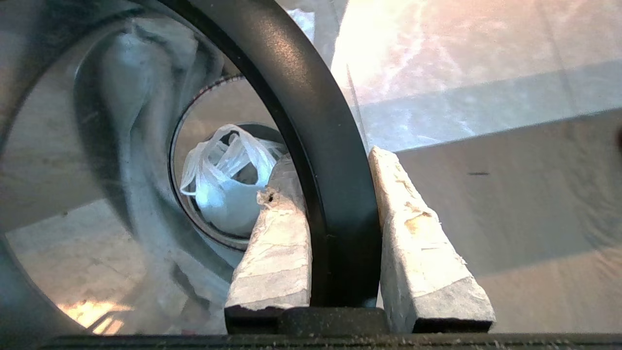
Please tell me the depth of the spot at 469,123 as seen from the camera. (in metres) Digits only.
0.885

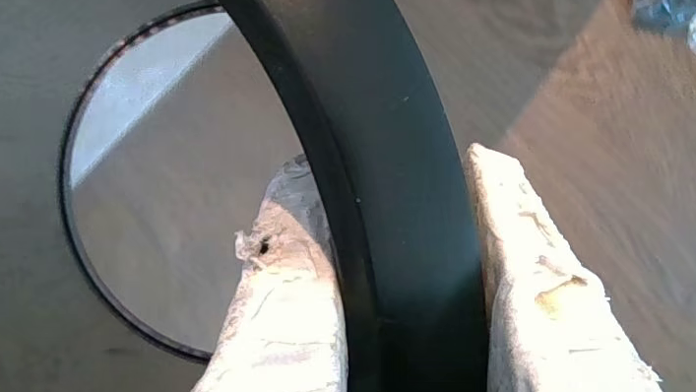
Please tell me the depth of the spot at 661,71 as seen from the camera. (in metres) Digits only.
1.058

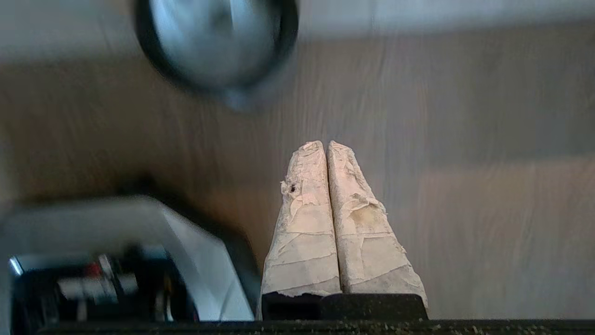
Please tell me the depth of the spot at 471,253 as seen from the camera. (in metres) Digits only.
0.849

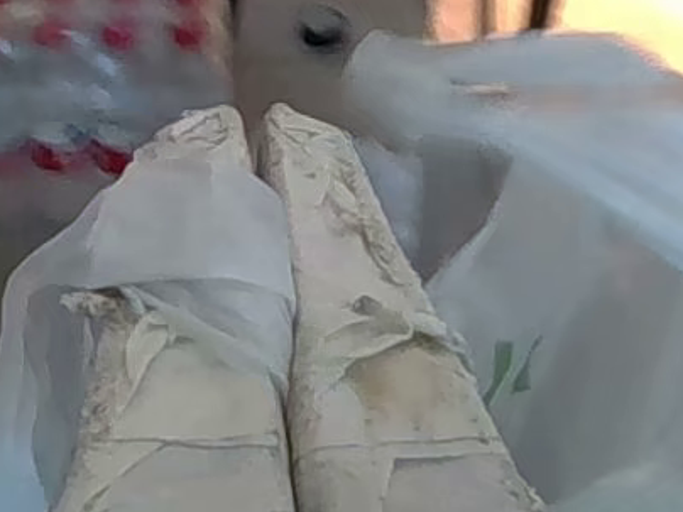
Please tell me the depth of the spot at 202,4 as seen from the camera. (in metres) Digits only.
0.974

